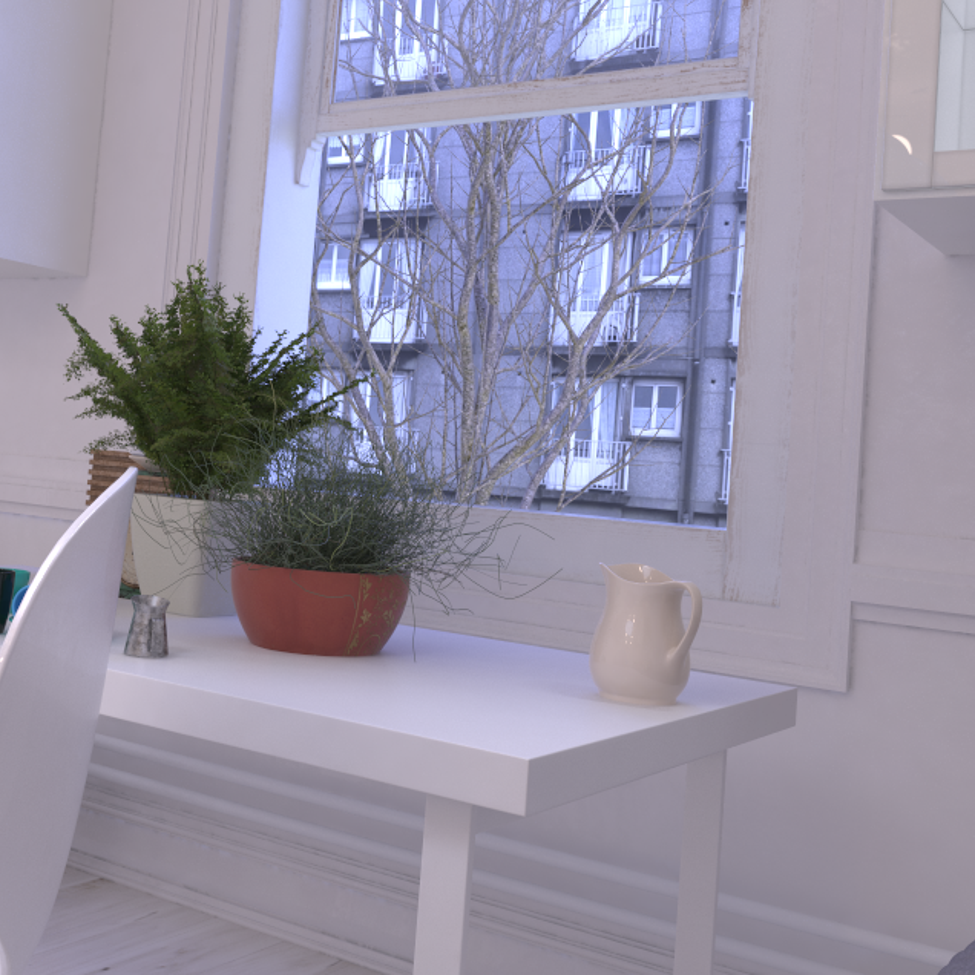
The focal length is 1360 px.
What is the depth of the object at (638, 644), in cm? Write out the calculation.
Edge pixels: (646, 565), (646, 705)
Physical span ≈ 16.3 cm
Span in the image = 705 - 565 = 140 px
Distance = focal length · physical span / span in the image = 1360 · 16.3 / 140 = 158.3 cm
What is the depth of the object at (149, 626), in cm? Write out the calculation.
Edge pixels: (146, 594), (146, 657)
Physical span ≈ 7.4 cm
Span in the image = 657 - 594 = 63 px
Distance = focal length · physical span / span in the image = 1360 · 7.4 / 63 = 159.7 cm
